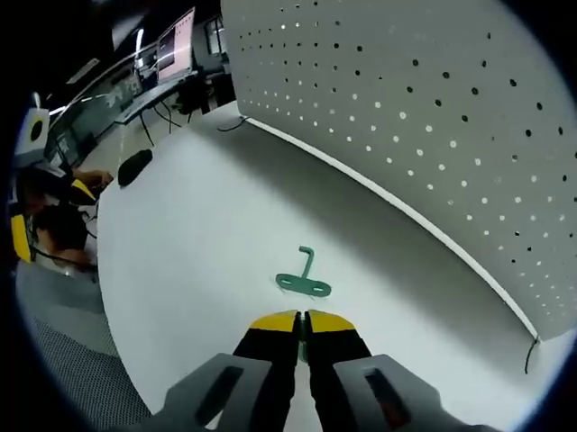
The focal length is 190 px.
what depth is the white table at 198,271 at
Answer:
16.7 cm
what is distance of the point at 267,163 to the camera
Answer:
25.3 cm
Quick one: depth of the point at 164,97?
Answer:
34.6 cm
